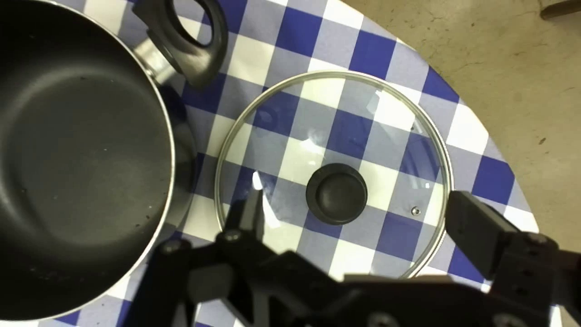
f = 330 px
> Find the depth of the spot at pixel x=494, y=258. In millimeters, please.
about 126 millimetres
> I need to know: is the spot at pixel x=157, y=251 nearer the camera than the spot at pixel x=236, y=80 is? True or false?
true
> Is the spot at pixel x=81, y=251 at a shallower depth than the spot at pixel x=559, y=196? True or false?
true
